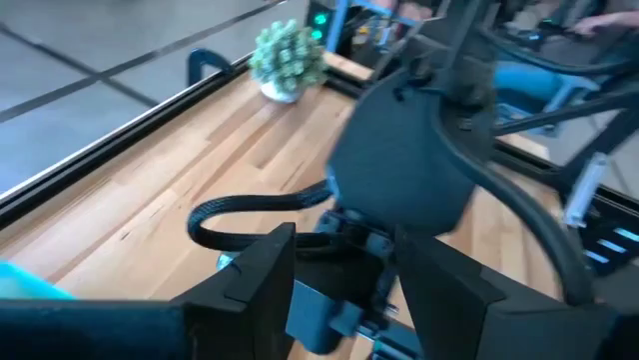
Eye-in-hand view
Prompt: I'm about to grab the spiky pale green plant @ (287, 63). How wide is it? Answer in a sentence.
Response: My estimate is 14.0 cm.

